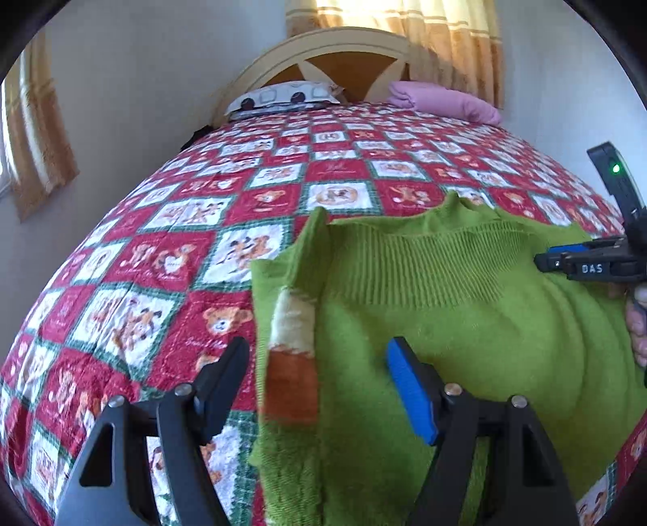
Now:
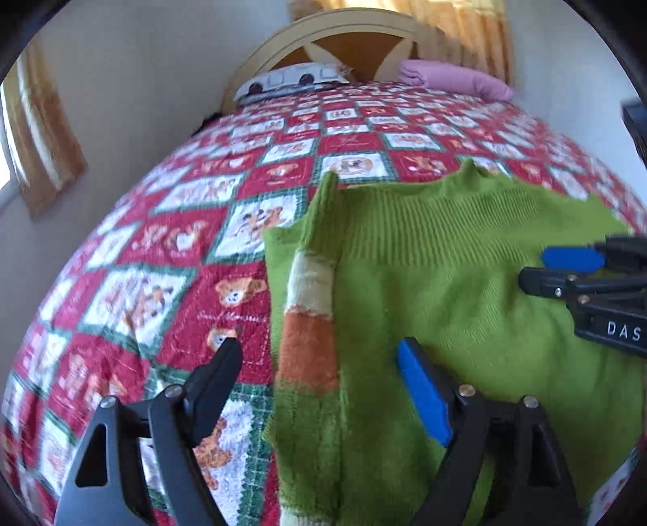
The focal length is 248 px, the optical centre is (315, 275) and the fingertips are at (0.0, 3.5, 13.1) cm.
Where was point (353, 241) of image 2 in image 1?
[336, 280]
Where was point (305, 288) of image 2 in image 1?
[289, 326]
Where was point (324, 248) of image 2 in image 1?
[308, 286]
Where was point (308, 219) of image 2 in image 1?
[294, 256]
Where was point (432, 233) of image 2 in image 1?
[413, 272]
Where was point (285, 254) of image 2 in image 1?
[270, 288]
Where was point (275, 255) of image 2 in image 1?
[262, 287]
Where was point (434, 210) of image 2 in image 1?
[416, 248]
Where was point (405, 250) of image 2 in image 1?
[385, 289]
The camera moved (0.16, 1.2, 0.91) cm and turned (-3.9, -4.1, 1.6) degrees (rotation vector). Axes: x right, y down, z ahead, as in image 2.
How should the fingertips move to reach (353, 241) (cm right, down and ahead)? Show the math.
Same point in image 1: (336, 280)
Lens distortion: small
Without the rotation = (336, 280) rotated by (3.9, 4.1, -1.6) degrees = (354, 262)
Shift in y = 262 - 241 = 21 px
Pixels from centre = 262 - 275 = -13 px
Depth = (focal length · move down - pixels from centre · move ahead) / shift = (248 · 1.2 - (-13) · 0.91) / 21 = (297.6 - (-11.83)) / 21 = 309.43 / 21 = 14.7 cm
Right of the camera = (x - centre x) · depth / focal length = (353 - 315) · 14.7 / 248 = 2.3 cm
Down from the camera = (y - centre y) · depth / focal length = (241 - 275) · 14.7 / 248 = -2.0 cm
From the fingertips = (right, down, depth) - fingertips = (2.3, -2.0, 14.7) - (0.0, 3.5, 13.1) = (2.3, -5.5, 1.6) cm
Would closing now pinch that exact spot? no
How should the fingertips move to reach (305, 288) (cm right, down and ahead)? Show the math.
Same point in image 1: (289, 326)
Lens distortion: small
Without the rotation = (289, 326) rotated by (3.9, 4.1, -1.6) degrees = (308, 309)
Shift in y = 309 - 288 = 21 px
Pixels from centre = 309 - 275 = 34 px
Depth = (focal length · move down - pixels from centre · move ahead) / shift = (248 · 1.2 - 34 · 0.91) / 21 = (297.6 - 30.94) / 21 = 266.66 / 21 = 12.7 cm
Right of the camera = (x - centre x) · depth / focal length = (305 - 315) · 12.7 / 248 = -0.5 cm
Down from the camera = (y - centre y) · depth / focal length = (288 - 275) · 12.7 / 248 = 0.7 cm
From the fingertips = (right, down, depth) - fingertips = (-0.5, 0.7, 12.7) - (0.0, 3.5, 13.1) = (-0.5, -2.8, -0.4) cm
Would closing now pinch that exact spot? no
